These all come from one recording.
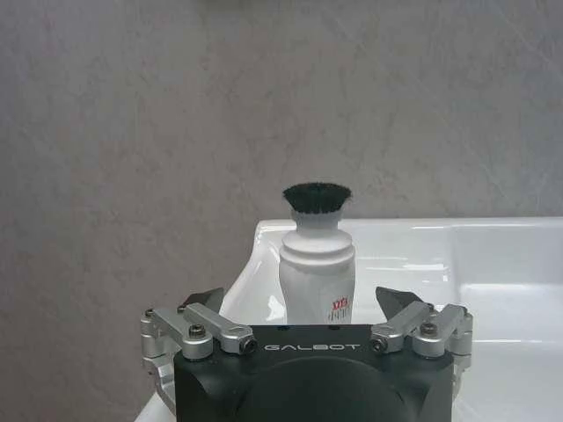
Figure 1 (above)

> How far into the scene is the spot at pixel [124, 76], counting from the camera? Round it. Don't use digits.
Forty-two centimetres
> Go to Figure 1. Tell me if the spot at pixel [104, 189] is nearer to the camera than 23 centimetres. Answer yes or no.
No
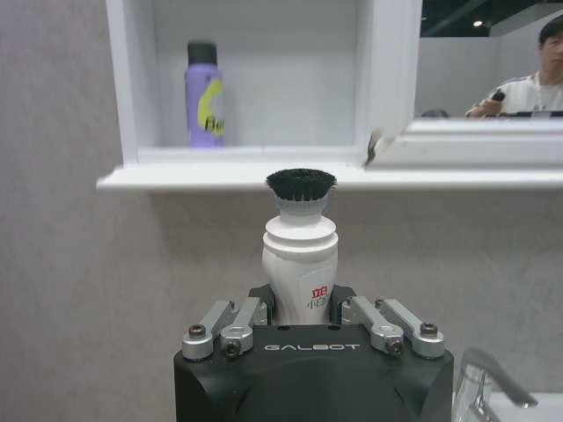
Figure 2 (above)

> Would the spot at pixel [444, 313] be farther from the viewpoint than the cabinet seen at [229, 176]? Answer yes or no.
Yes
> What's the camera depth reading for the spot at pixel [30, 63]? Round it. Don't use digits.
Forty-six centimetres
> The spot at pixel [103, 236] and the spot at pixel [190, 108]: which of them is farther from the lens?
The spot at pixel [103, 236]
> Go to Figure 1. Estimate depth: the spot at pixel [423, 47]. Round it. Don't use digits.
Thirty-five centimetres
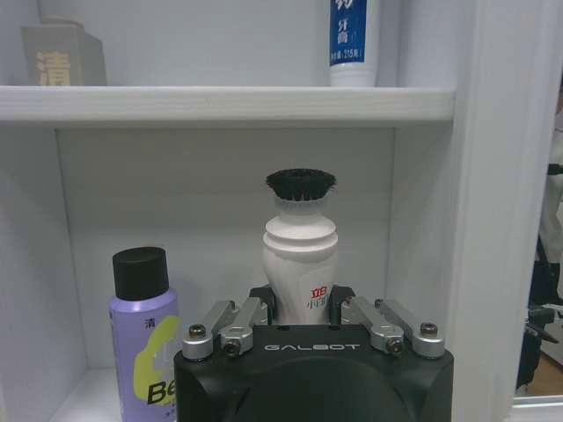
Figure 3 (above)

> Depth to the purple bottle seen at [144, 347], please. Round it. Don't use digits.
Twenty-one centimetres
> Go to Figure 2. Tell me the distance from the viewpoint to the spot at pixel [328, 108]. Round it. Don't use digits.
Forty-seven centimetres
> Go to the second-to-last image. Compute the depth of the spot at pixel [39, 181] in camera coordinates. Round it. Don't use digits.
Forty-nine centimetres
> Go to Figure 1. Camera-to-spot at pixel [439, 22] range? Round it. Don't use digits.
Thirty-five centimetres
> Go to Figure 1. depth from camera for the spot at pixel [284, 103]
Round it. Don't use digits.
Thirty-nine centimetres
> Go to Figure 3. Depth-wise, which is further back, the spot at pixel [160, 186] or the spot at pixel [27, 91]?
The spot at pixel [160, 186]
